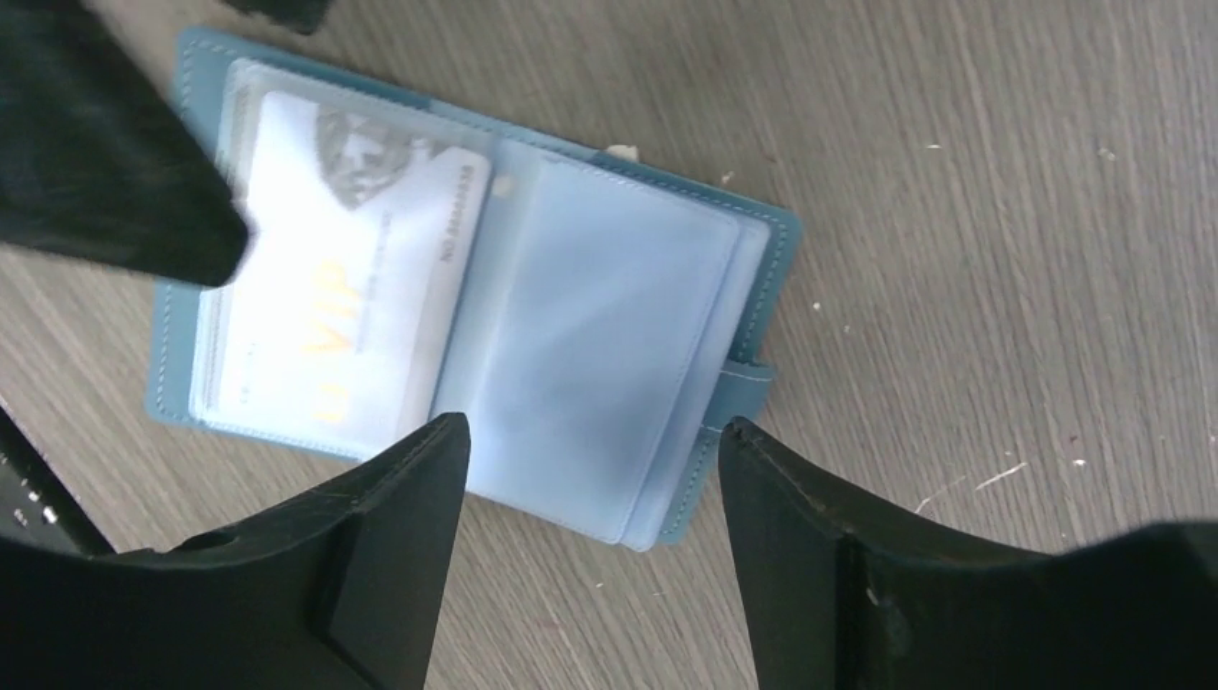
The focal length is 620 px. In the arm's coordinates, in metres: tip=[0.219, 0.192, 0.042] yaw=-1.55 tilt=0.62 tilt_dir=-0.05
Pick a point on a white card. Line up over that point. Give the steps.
White card: pixel (323, 329)
Spot straight below the gripper: (587, 407)
Error right in the picture ≈ -0.069 m
Error up in the picture ≈ 0.020 m
Picture right, in the arm's axes = (cos(yaw), sin(yaw)) = (cos(-1.55), sin(-1.55)) = (0.021, -1.000)
Picture up, in the arm's axes = (-sin(yaw), cos(yaw)) = (1.000, 0.021)
Move = error right × picture right + error up × picture up = -0.069 × (0.021, -1.000) + 0.020 × (1.000, 0.021) = (0.019, 0.069) m
Target = tip + move = (0.219, 0.192) + (0.019, 0.069) = (0.238, 0.261) m
Distance to move = √(0.019² + 0.069²) = 0.072 m
Already lined up (within 0.02 m)? 0.072 ≥ 0.02, so no
